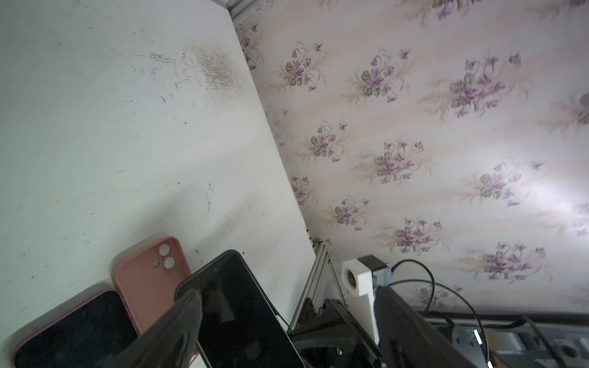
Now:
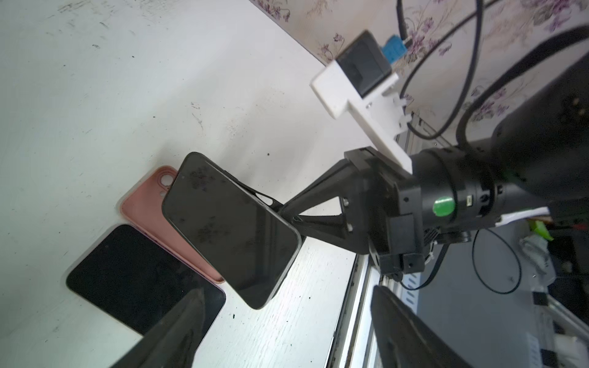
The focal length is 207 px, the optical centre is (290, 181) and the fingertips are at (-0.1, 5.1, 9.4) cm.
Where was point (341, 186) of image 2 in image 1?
[338, 337]
